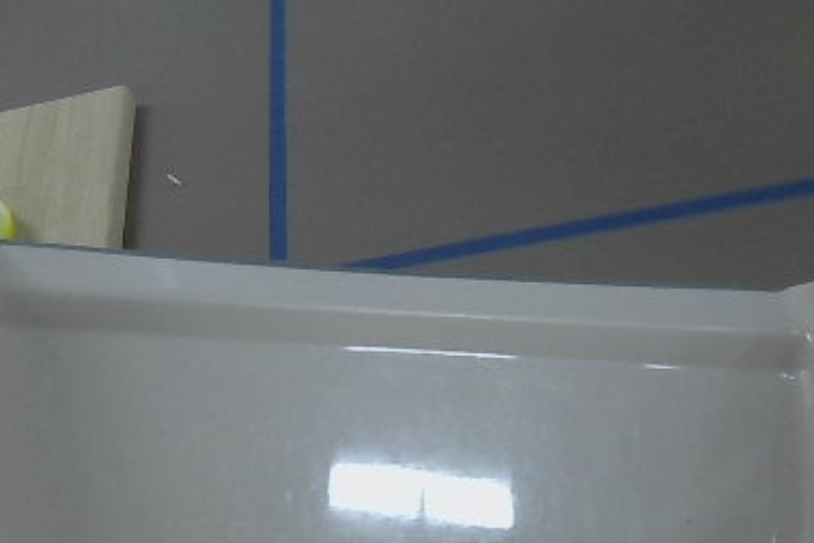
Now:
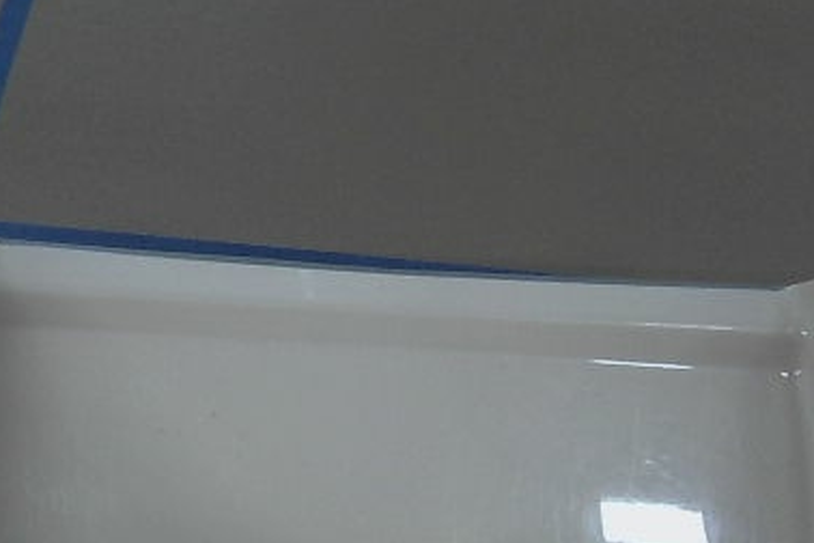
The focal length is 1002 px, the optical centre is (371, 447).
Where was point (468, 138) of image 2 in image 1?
[570, 137]
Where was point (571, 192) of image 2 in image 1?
[645, 154]
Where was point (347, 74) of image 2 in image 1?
[485, 116]
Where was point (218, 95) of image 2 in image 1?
[408, 156]
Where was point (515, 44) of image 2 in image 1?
[592, 58]
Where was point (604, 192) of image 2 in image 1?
[667, 147]
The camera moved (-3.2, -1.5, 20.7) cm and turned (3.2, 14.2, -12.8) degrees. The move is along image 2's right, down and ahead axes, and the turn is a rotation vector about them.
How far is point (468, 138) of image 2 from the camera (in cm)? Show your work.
Match in image 1: (570, 137)
Lens distortion: small
Corrected for the turn = (570, 137) rotated by (-3.2, -14.2, 12.8) degrees = (375, 226)
Parallax in x = 375 - 468 = -93 px
Pixels from centre = 375 - 371 = 4 px
Depth = (focal length * move right - pixels from centre * move ahead) / parallax = (1002 * (-3.2) - 4 * 20.7) / (-93) = (-3206.4 - 82.8) / (-93) = -3289.2 / (-93) = 35.4 cm
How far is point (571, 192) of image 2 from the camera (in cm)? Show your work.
Match in image 1: (645, 154)
Lens distortion: small
Corrected for the turn = (645, 154) rotated by (-3.2, -14.2, 12.8) degrees = (438, 262)
Parallax in x = 438 - 571 = -133 px
Pixels from centre = 438 - 371 = 67 px
Depth = (focal length * move right - pixels from centre * move ahead) / parallax = (1002 * (-3.2) - 67 * 20.7) / (-133) = (-3206.4 - 1386.9) / (-133) = -4593.3 / (-133) = 34.5 cm
